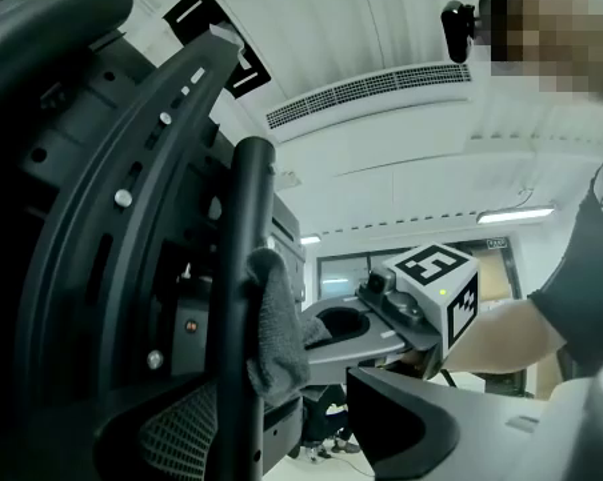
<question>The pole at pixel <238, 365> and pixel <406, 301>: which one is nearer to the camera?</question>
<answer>The pole at pixel <238, 365>.</answer>
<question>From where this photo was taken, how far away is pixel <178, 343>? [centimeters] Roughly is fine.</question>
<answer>16 centimeters.</answer>
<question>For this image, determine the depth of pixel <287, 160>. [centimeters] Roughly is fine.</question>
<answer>169 centimeters.</answer>
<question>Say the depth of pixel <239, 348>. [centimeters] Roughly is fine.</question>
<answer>13 centimeters.</answer>
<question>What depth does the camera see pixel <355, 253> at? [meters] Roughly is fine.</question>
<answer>3.86 meters.</answer>
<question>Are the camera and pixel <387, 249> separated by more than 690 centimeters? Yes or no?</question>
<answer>No.</answer>
